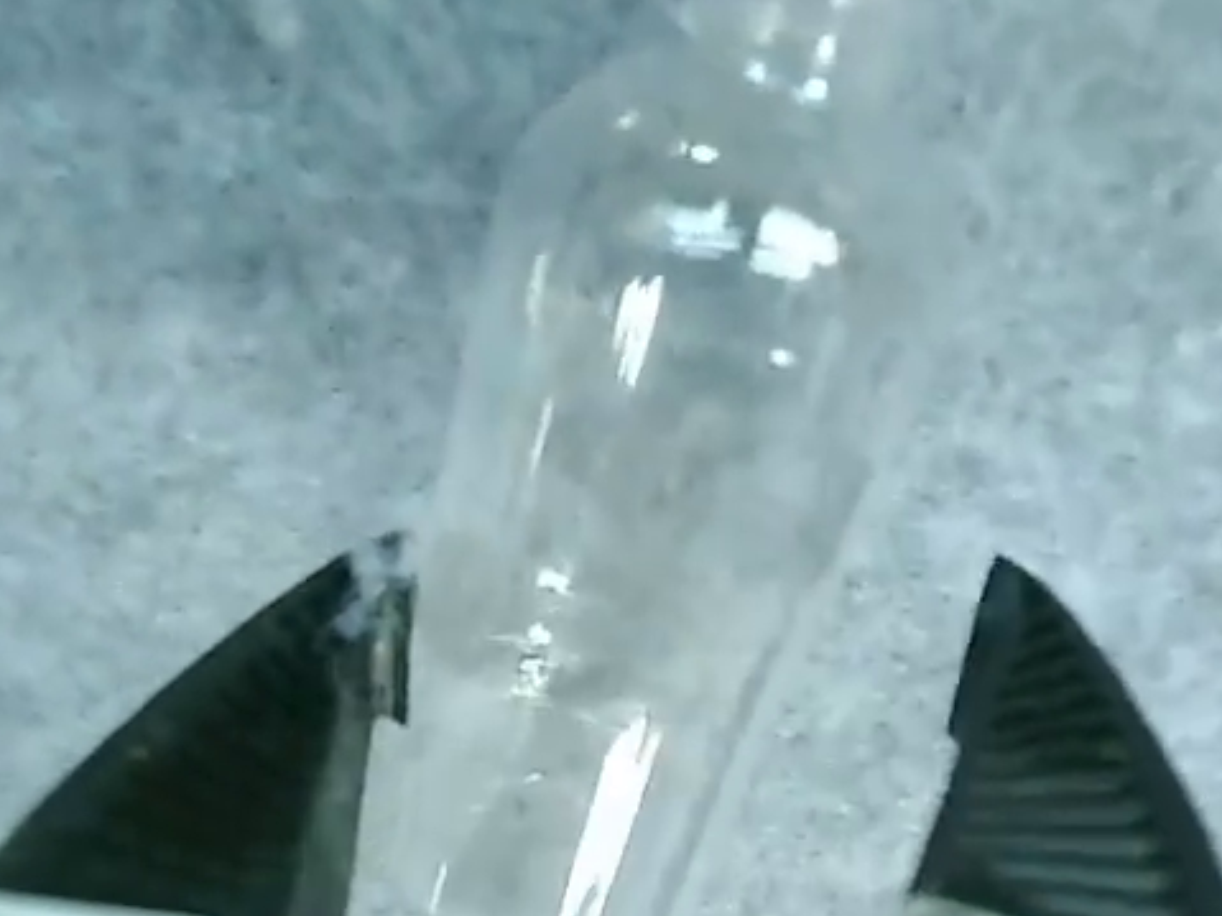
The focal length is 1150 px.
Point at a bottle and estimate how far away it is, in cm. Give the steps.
Position in the image: (690, 343)
Edges: (464, 366), (870, 467)
Size in the image = √((870 - 464)² + (467 - 366)²) = 418 px
Real size ≈ 4.9 cm
Distance = focal length · real size / size in the image = 1150 · 4.9 / 418 = 13.5 cm
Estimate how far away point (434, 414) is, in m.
0.138
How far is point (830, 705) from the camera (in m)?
0.152
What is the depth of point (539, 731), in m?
0.148
